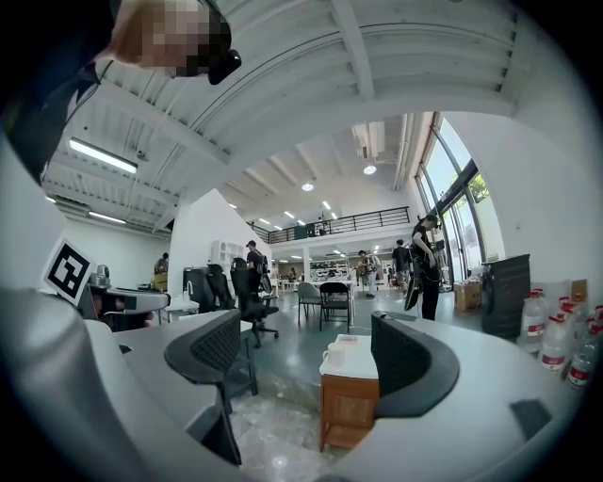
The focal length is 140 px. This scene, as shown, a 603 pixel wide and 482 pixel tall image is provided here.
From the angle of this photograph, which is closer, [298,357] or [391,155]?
[298,357]

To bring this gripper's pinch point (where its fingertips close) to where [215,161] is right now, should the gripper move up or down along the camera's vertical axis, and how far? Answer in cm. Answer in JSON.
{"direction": "up", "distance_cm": 112.2}

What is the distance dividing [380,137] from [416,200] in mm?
2679

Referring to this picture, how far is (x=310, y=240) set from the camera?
22.329ft

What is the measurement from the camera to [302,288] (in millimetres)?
2318

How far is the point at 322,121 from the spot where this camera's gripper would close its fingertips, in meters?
1.629

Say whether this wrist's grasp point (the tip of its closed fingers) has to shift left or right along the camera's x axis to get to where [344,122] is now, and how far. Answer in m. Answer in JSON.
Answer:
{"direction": "right", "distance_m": 0.401}

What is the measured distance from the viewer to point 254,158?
5.064 feet

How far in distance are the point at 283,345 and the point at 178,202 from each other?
10.567ft

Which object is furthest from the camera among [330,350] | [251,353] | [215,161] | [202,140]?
[215,161]

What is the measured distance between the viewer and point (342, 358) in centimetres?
54.2

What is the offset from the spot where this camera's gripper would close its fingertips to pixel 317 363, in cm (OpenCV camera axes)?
(15.8, 115.9, 106.3)

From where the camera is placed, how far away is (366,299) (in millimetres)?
3900

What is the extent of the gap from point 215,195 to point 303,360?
4.218m

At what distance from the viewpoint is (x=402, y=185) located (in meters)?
5.454

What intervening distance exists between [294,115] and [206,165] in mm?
1493

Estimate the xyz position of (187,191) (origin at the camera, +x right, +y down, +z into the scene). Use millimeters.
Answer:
(-2222, -1002, 2217)

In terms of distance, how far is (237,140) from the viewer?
4.726 feet

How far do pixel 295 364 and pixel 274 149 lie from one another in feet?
7.585

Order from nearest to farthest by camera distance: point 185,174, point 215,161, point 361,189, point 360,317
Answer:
point 215,161
point 185,174
point 360,317
point 361,189

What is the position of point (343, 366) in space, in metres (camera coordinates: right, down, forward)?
(0.190, 0.580, 0.529)

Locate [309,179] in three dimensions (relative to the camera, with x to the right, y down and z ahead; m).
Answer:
(0.337, -3.298, 6.938)

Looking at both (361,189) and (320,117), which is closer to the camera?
(320,117)

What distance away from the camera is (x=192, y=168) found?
1760 millimetres

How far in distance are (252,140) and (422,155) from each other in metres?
5.360

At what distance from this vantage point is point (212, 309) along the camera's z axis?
79.98 inches

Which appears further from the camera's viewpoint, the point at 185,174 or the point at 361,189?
the point at 361,189
